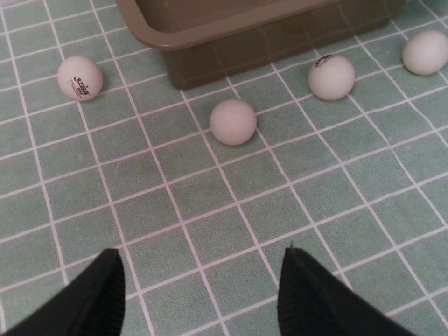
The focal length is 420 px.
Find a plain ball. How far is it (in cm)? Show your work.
Location: (234, 119)
Edges: (212, 132), (253, 111)
Size in pixels = √((253 - 212)² + (132 - 111)²) = 46 px
Actual size ≈ 3.8 cm
Distance from the camera = focal length · actual size / size in pixels = 420 · 3.8 / 46 = 34.7 cm
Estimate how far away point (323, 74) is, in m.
0.372
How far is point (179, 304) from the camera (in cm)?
30.3
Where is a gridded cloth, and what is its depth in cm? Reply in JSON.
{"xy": [40, 178], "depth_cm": 35.7}
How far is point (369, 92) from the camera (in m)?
0.399
